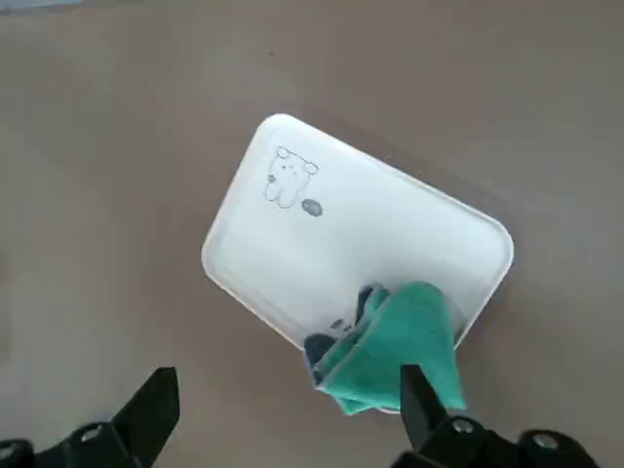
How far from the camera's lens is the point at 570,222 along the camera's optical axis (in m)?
0.325

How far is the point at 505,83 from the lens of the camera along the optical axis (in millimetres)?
347

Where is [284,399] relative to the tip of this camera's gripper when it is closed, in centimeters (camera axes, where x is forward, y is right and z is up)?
(28.2, -2.5, -13.6)

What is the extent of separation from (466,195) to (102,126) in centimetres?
52.9

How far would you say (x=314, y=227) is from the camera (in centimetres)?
42.5

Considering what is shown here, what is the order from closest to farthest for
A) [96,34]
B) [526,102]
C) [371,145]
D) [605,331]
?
1. [605,331]
2. [526,102]
3. [371,145]
4. [96,34]

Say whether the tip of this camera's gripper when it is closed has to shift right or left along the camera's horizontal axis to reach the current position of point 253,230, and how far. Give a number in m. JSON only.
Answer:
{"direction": "left", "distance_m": 0.064}

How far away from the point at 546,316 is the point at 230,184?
14.41 inches

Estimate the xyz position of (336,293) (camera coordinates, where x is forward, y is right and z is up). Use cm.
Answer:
(41.4, 2.6, -6.4)

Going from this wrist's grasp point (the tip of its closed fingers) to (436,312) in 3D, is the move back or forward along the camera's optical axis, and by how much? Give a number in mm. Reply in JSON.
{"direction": "forward", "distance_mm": 188}

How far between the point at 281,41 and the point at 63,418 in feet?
2.166

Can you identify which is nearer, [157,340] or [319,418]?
[319,418]

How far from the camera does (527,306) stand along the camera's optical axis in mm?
337

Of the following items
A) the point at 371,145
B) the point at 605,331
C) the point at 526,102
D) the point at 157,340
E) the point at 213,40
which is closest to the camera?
the point at 605,331

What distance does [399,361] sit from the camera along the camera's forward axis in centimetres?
34.1

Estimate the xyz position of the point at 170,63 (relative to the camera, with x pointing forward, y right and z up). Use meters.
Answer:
(0.517, -0.197, 0.237)

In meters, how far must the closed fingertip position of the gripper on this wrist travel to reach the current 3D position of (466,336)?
0.258

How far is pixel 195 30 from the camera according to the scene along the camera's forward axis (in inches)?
19.65

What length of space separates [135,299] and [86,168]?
226mm

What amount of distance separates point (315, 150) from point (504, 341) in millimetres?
272

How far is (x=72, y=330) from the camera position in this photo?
1.960 ft

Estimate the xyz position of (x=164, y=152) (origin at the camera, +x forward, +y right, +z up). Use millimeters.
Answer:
(519, -205, 115)

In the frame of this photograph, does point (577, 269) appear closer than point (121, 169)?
Yes

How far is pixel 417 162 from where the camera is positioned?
1.245ft

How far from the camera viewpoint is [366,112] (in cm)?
40.2

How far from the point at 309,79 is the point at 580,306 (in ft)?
1.154

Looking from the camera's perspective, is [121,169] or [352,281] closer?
[352,281]
